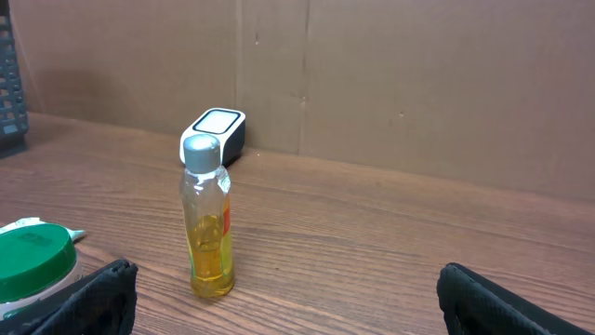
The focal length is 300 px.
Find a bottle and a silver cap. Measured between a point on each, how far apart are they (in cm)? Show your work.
Bottle: pixel (205, 184), depth ≈ 26.3 cm
Silver cap: pixel (201, 144), depth ≈ 25.4 cm
Gap across the image ≈ 3.4 cm
Depth gap = 26.3 − 25.4 = 0.9 cm
Total distance = √(gap across the image² + depth gap²) = √(3.4² + 0.9²) = 3.5 cm
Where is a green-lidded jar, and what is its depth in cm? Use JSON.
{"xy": [40, 264], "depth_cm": 22.7}
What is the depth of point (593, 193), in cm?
53.3
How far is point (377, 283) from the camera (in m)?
0.340
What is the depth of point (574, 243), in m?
0.427
